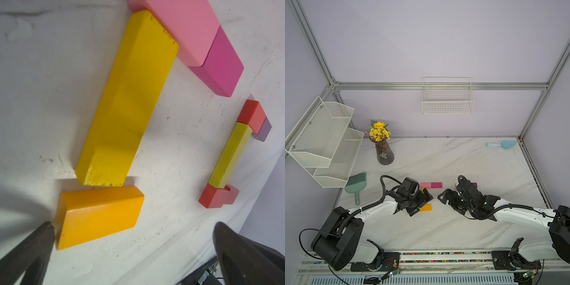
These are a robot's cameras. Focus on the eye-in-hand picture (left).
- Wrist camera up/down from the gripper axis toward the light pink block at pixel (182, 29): up
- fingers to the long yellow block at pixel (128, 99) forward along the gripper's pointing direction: 2.4cm
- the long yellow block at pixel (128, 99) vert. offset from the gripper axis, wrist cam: up: 6.8cm
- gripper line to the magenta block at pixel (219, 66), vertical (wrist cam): up: 8.0cm
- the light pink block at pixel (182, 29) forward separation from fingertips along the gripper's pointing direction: 4.6cm
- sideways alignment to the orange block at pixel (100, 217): left: 2.2cm
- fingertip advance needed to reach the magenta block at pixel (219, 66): 7.3cm
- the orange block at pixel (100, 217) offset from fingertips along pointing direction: 1.0cm
